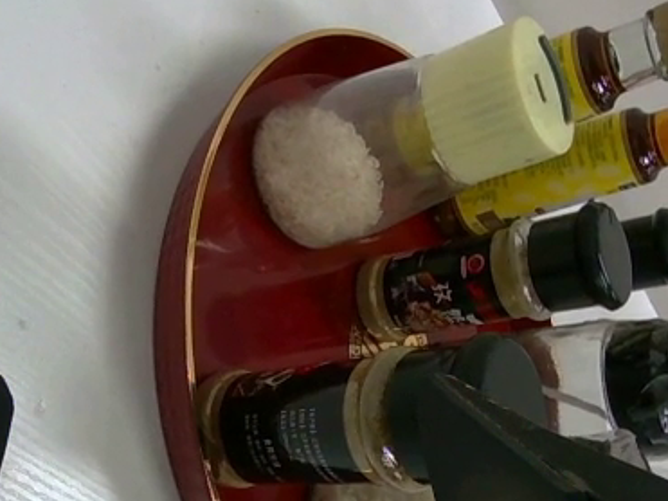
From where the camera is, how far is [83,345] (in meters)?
0.21

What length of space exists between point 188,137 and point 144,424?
0.11 meters

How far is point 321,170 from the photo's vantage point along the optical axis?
0.878 feet

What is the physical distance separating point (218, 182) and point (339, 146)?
0.05 m

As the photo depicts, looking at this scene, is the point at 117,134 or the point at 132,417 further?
the point at 117,134

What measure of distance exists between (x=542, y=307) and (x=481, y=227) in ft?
0.37

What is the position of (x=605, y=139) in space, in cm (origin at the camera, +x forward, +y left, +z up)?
(34.8, -12.4, 5.0)

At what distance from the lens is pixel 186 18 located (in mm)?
278

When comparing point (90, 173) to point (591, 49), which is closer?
point (90, 173)

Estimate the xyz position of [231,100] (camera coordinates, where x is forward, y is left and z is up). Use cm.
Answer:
(24.6, 3.6, 5.2)

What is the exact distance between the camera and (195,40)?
0.28 metres

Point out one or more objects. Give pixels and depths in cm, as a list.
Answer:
- cream-white bottle (436, 123): 24.2 cm

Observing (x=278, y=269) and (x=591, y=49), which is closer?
(x=278, y=269)

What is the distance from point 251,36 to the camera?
12.17 inches

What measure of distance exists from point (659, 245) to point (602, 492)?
308 mm

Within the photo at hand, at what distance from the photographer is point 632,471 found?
0.309ft

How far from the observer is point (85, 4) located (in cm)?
23.8

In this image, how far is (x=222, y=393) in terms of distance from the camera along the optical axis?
229 millimetres
